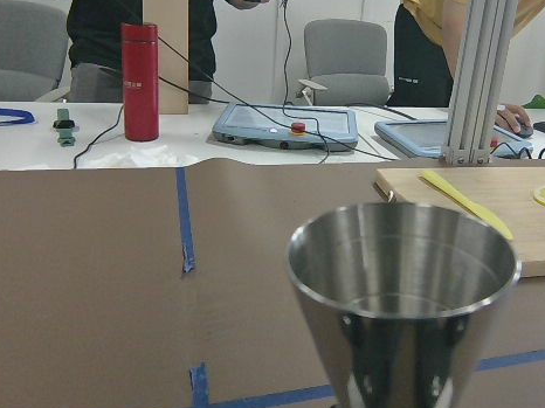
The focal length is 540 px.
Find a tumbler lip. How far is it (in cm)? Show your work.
Location: (509, 283)
Edge pixels: (285, 261), (521, 261)
Size in the image = 521 - 285 = 236 px
True size ≈ 8.0 cm
Depth = focal length · true size / size in the image = 540 · 8.0 / 236 = 18.3 cm
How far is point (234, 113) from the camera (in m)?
1.19
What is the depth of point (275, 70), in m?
2.61
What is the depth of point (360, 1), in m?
2.65
